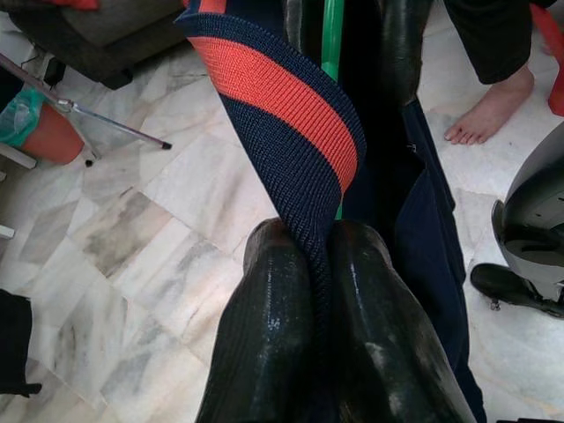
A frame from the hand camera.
From the camera's point of view, how much farther is the spot at [504, 248] than the spot at [270, 67]? -> About 35.1 centimetres.
i need the depth for the spot at [507, 173] -> Estimated at 81.1 centimetres.
Which has the larger distance to the camera, the spot at [518, 361] or the spot at [190, 204]? -> Farther: the spot at [190, 204]
distance camera the spot at [540, 373] -> Estimated at 63.9 centimetres.
The spot at [537, 266] is how far from the camera? -> Estimated at 40.8 centimetres.
